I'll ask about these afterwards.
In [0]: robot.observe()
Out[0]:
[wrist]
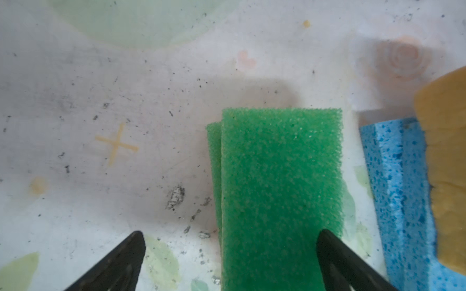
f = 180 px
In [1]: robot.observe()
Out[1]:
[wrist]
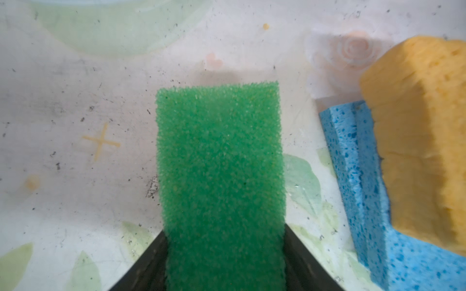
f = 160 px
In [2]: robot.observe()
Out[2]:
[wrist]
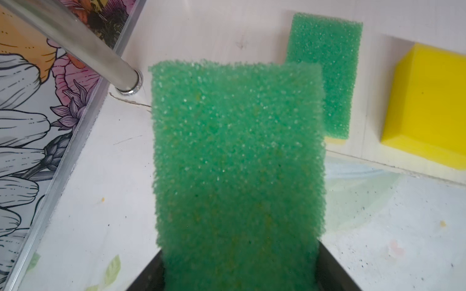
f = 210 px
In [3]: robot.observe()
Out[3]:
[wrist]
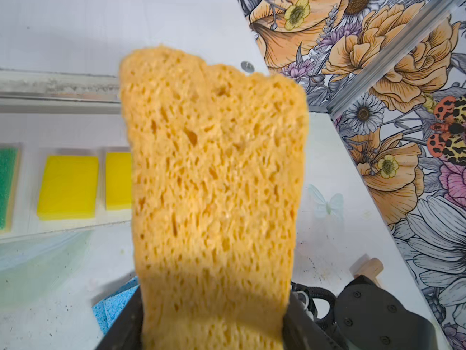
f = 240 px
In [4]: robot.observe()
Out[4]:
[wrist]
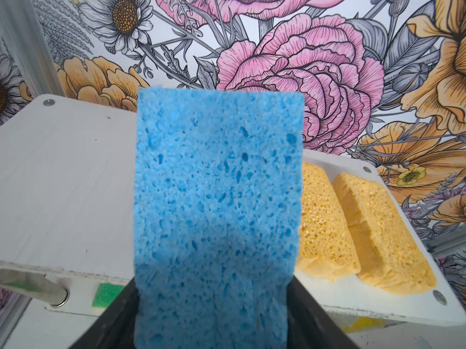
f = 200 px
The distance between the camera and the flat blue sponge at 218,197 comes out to 3.3 in.
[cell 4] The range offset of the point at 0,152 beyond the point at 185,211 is 3.8 in.
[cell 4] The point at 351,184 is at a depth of 9.5 in.
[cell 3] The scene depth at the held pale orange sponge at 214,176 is 2.8 in.
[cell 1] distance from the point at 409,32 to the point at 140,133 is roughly 10.5 in
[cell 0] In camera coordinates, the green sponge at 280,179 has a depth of 3.7 in.
